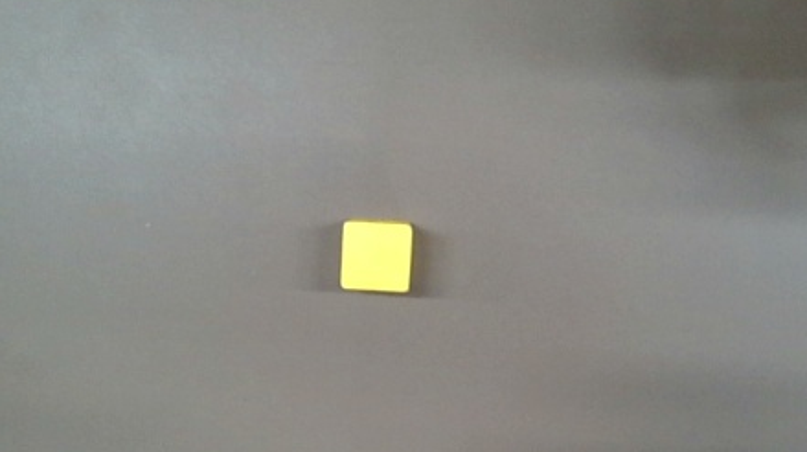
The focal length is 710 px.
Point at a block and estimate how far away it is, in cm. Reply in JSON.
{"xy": [377, 254], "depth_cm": 51.4}
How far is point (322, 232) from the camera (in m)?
0.569
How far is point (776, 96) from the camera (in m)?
0.546
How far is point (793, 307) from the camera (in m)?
0.569
